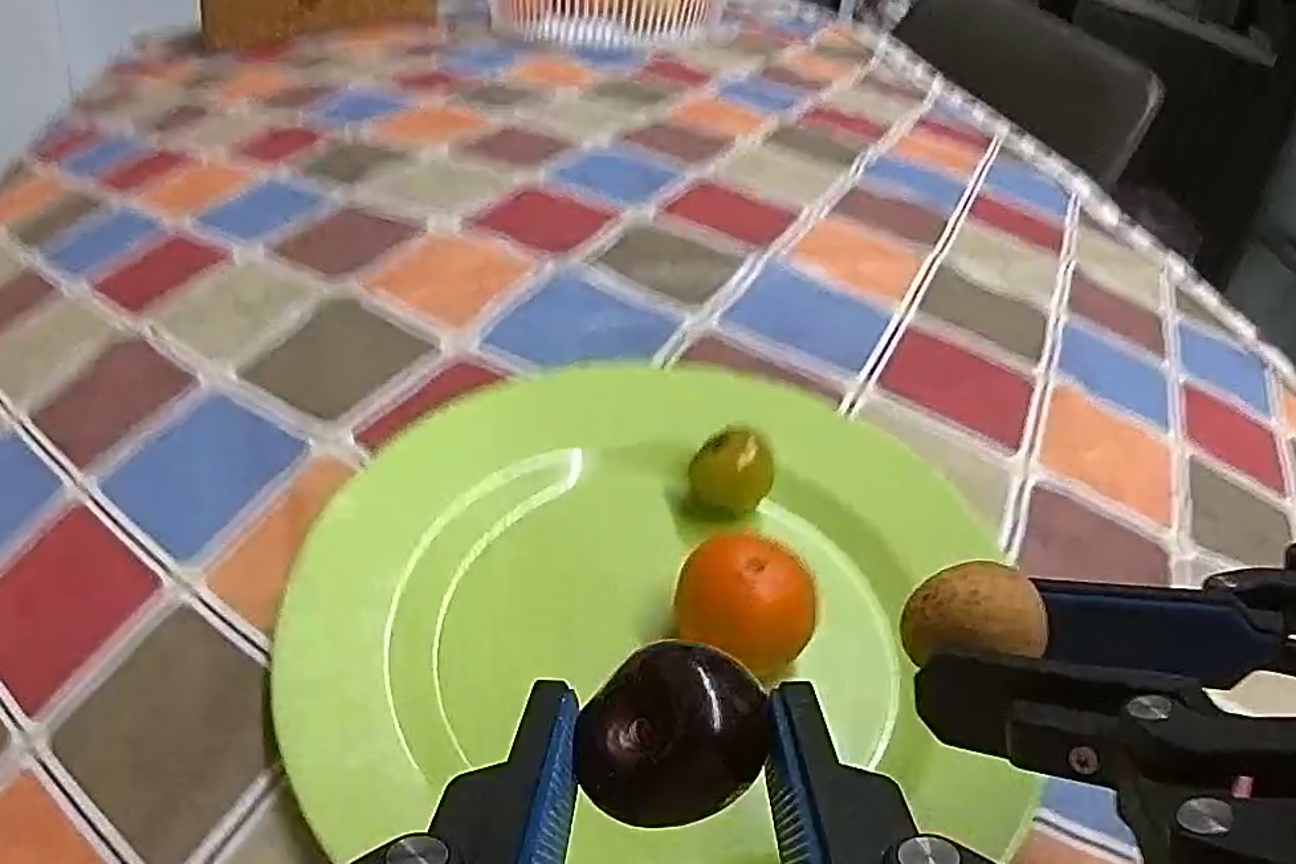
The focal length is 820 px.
**Question:** How far is the small green fruit from where the picture was taken? (in millimetres)
**Answer:** 256

**Question:** Exceeds 44 millimetres in width: the smooth dark plum? Yes or no?
**Answer:** no

**Question:** Please compare the smooth dark plum and the glossy green plate and say which is nearer to the camera.
**Answer:** smooth dark plum

**Question:** At what distance from the camera does the table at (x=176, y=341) appear? (in millimetres)
**Answer:** 317

